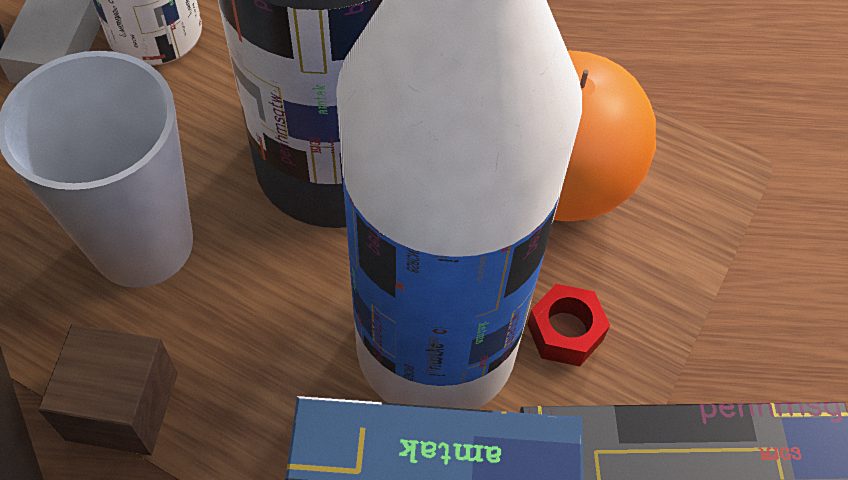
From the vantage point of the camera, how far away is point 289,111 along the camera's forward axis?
1.347 ft

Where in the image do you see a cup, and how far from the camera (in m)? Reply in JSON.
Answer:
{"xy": [97, 140], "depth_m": 0.447}

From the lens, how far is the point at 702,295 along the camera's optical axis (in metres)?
0.475

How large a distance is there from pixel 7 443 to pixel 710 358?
1.025 ft

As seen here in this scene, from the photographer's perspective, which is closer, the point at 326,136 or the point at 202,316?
the point at 326,136

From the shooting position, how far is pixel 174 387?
443 millimetres

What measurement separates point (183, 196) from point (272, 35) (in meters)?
0.103

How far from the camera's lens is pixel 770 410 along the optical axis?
374mm

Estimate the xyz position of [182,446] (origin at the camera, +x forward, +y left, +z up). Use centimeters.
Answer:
(42.9, 10.7, -9.2)

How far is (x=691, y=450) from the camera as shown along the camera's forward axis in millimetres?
365

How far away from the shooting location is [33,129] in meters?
0.413

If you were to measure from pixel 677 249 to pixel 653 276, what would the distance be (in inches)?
0.83

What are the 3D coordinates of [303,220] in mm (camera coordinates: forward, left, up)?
(488, 61, 10)

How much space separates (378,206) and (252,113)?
0.504 feet

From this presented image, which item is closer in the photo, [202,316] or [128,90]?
[128,90]

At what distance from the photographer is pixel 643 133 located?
1.461 feet

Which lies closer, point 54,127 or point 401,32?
point 401,32

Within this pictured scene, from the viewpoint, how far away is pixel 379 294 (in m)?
0.353
